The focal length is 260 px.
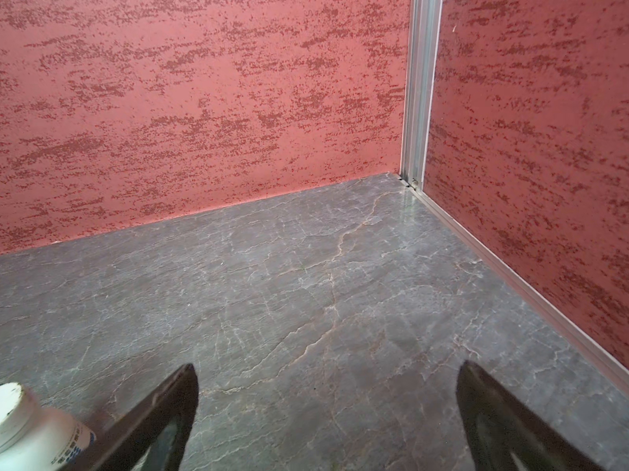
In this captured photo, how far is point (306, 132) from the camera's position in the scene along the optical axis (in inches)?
17.35

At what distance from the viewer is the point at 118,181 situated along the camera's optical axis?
16.79 inches

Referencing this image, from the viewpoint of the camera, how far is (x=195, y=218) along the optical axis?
0.434m

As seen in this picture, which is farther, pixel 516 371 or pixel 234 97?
pixel 234 97

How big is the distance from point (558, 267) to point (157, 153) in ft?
1.771

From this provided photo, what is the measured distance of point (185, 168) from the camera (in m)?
0.434

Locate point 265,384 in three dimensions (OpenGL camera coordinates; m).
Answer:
(-0.039, -0.111, -0.217)

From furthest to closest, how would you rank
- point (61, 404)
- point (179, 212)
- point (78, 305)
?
point (179, 212), point (78, 305), point (61, 404)

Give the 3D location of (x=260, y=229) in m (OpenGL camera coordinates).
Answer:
(-0.078, 0.010, -0.389)

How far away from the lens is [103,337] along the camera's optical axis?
10.82 inches

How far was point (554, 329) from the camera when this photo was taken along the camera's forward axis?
21.6 centimetres

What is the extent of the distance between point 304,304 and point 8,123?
0.451 meters

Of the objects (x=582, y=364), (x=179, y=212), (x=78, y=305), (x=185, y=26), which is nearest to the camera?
(x=582, y=364)

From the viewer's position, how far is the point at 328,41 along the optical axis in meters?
0.378

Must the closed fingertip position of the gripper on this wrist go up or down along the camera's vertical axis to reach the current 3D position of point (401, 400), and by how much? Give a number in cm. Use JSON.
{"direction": "down", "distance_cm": 6.4}

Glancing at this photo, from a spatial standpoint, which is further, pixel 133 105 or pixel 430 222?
pixel 133 105

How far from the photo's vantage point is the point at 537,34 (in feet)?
0.801

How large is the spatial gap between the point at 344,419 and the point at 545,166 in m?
0.295

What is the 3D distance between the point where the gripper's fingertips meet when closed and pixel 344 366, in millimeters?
136

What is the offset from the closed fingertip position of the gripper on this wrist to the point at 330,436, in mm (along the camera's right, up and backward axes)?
(9, -80, -88)

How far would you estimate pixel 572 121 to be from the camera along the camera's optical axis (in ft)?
0.757

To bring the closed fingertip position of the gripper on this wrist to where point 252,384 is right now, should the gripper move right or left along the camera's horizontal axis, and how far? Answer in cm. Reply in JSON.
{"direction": "left", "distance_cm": 5.2}

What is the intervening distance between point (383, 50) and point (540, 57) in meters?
0.216

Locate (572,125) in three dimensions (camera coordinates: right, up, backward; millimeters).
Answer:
(234, 94, -230)

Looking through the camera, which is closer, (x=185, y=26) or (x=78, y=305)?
(x=78, y=305)

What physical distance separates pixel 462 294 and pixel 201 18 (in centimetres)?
43.5

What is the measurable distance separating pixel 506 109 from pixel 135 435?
39.2cm
